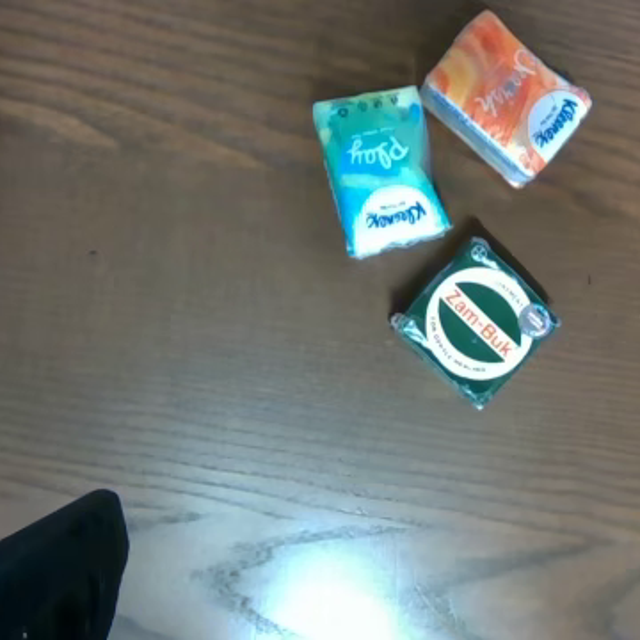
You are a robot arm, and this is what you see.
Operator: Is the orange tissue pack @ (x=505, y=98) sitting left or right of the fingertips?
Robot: right
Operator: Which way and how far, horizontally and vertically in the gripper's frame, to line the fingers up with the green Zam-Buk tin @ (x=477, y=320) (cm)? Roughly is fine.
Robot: right 4 / down 6
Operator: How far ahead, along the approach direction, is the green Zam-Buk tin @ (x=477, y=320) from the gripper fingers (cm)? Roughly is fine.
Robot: 19
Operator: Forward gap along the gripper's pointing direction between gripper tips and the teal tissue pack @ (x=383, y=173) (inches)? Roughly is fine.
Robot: 8
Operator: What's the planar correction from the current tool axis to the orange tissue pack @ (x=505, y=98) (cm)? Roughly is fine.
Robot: right 5 / up 5
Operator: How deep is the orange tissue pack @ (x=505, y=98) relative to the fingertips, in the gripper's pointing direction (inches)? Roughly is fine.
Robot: 9
